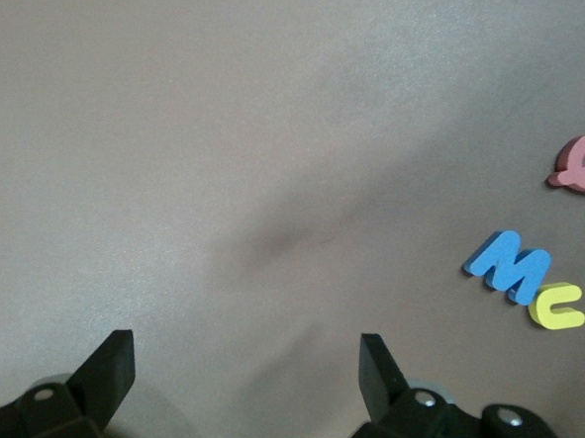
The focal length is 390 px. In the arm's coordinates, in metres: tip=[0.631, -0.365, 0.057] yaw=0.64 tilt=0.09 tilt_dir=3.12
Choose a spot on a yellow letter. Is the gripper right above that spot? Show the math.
Yellow letter: at (563, 317)
Going straight down, the gripper lands at: (261, 309)
Error right in the picture ≈ 0.166 m
Error up in the picture ≈ -0.003 m
Picture right, in the arm's axes = (cos(yaw), sin(yaw)) = (cos(0.64), sin(0.64)) = (0.802, 0.597)
Picture up, in the arm's axes = (-sin(yaw), cos(yaw)) = (-0.597, 0.802)
Move = error right × picture right + error up × picture up = 0.166 × (0.802, 0.597) + (-0.003) × (-0.597, 0.802) = (0.135, 0.097) m
Goal = tip + move = (0.631, -0.365) + (0.135, 0.097) = (0.766, -0.268) m
Distance to move = √(0.135² + 0.097²) = 0.166 m
Lined up (within 0.02 m)? 0.166 ≥ 0.02, so no
